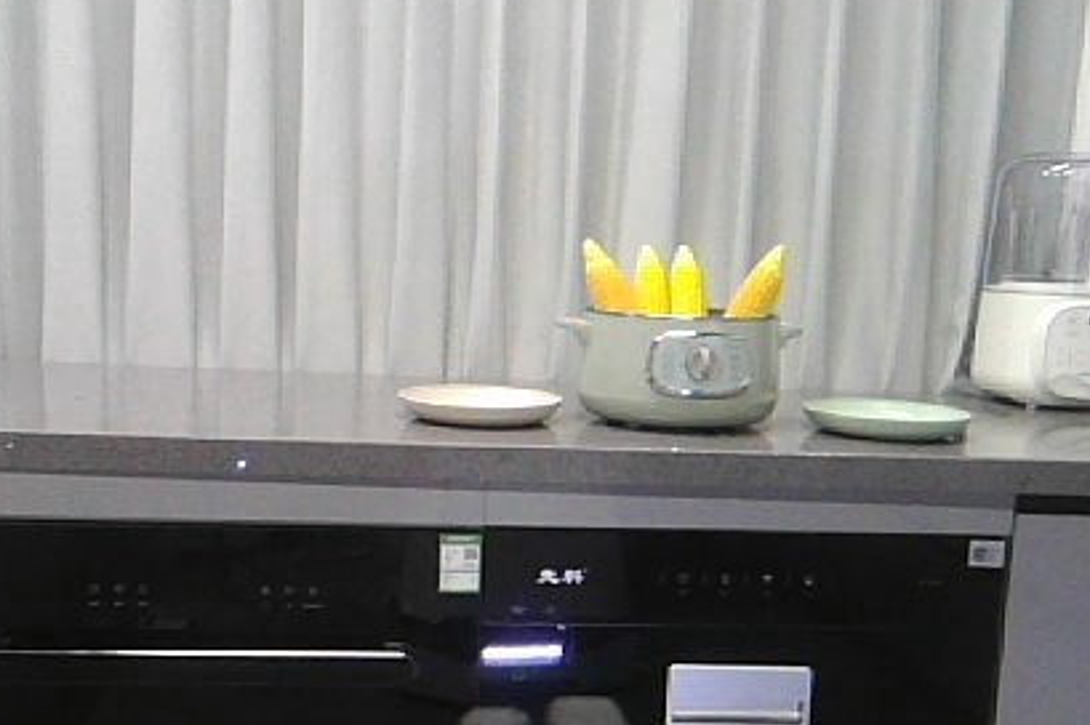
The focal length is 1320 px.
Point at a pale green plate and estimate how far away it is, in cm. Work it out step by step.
Location: (886, 419)
Edge pixels: (805, 414), (964, 426)
Span in pixels = √((964 − 805)² + (426 − 414)²) = 159 px
Actual span ≈ 18.1 cm
Depth = focal length × actual span ÷ span in pixels = 1320 × 18.1 ÷ 159 = 150.3 cm
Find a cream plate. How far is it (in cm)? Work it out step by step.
Location: (478, 401)
Edge pixels: (403, 406), (560, 406)
Span in pixels = 560 − 403 = 157 px
Actual span ≈ 18.1 cm
Depth = focal length × actual span ÷ span in pixels = 1320 × 18.1 ÷ 157 = 152.2 cm
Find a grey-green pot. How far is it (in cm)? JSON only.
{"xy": [678, 369], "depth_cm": 148.1}
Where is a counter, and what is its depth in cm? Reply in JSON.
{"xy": [515, 449], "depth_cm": 139.0}
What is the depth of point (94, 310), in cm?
196.1
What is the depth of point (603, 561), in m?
1.431
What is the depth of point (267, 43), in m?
1.905
